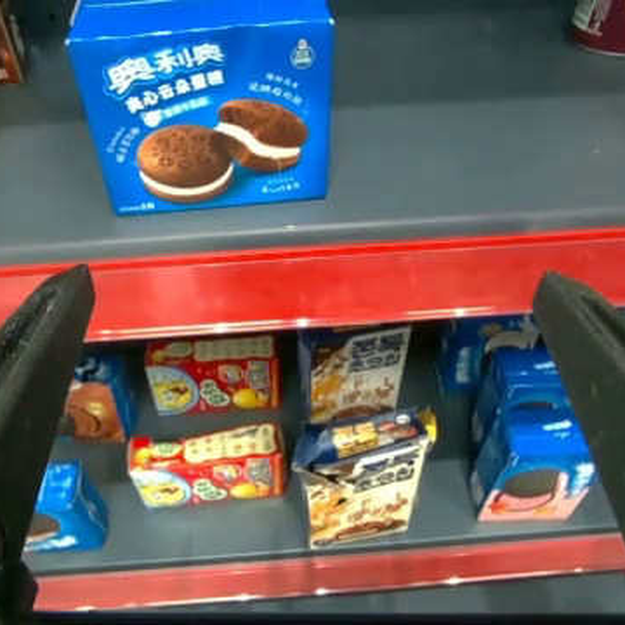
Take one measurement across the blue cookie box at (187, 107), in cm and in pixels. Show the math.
Real size ≈ 10.8 cm
Endpoints: (85, 107), (330, 107)
Size in the image = 330 − 85 = 245 px
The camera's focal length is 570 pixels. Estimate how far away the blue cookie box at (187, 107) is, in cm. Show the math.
Distance = focal length × real size ÷ size in the image = 570 × 10.8 ÷ 245 = 25.1 cm
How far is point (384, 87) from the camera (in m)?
0.387
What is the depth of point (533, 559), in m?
0.578
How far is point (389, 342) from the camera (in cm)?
57.6
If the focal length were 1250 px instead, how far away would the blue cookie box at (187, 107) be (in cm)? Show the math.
Distance = focal length × real size ÷ size in the image = 1250 × 10.8 ÷ 245 = 55.1 cm
